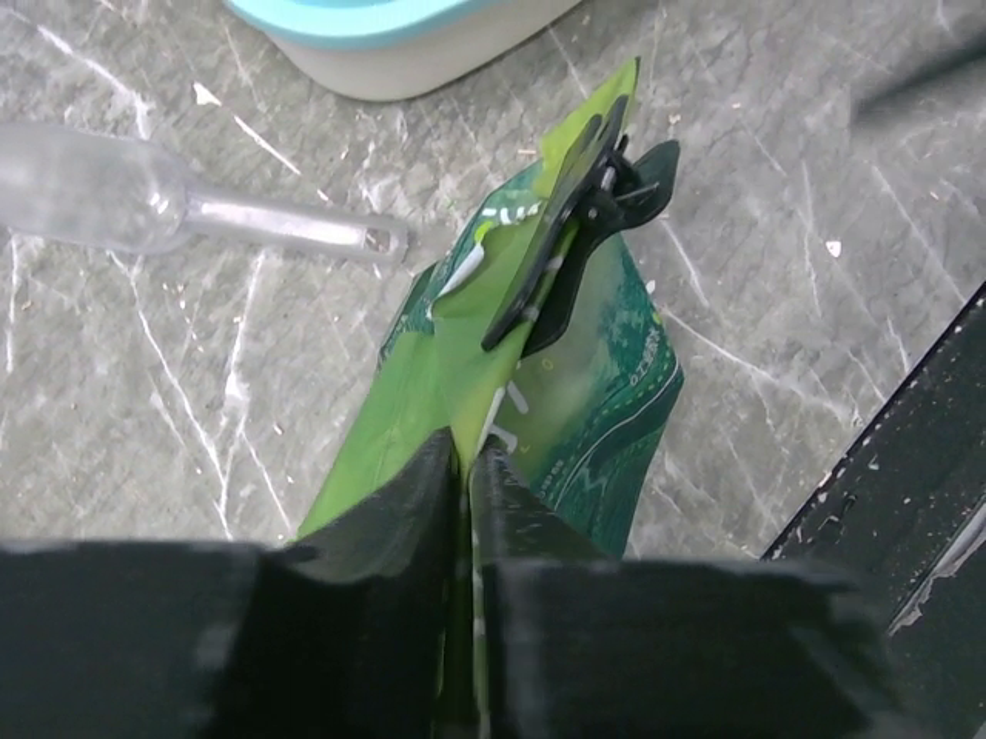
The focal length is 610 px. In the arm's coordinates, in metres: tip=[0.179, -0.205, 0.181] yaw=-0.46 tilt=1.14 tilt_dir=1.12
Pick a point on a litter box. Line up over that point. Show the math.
Litter box: at (372, 50)
Where the gripper would land: (467, 445)
Error right in the image ~ -0.056 m
Error up in the image ~ 0.206 m
Image right, in the arm's axes = (cos(yaw), sin(yaw)) = (cos(-0.46), sin(-0.46)) = (0.896, -0.444)
Image up, in the arm's axes = (-sin(yaw), cos(yaw)) = (0.444, 0.896)
Move = error right * image right + error up * image up = -0.056 * (0.896, -0.444) + 0.206 * (0.444, 0.896) = (0.041, 0.209) m
Goal = tip + move = (0.179, -0.205) + (0.041, 0.209) = (0.220, 0.004) m
Length of the move = sqrt(0.041**2 + 0.209**2) = 0.213 m
Lined up already (within 0.02 m)? 0.213 >= 0.02, so no
